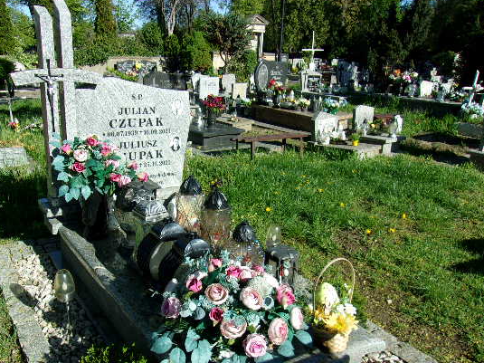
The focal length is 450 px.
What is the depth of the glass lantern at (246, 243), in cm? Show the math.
Endpoints: (242, 221), (261, 265)
Real span ≈ 25.5 cm
Span in pixels = √((261 − 242)² + (265 − 221)²) = 48 px
Depth = focal length × real span ÷ span in pixels = 450 × 25.5 ÷ 48 = 239.1 cm
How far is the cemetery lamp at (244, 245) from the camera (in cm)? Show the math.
Endpoints: (242, 221), (261, 265)
Real span ≈ 25.5 cm
Span in pixels = √((261 − 242)² + (265 − 221)²) = 48 px
Depth = focal length × real span ÷ span in pixels = 450 × 25.5 ÷ 48 = 239.1 cm
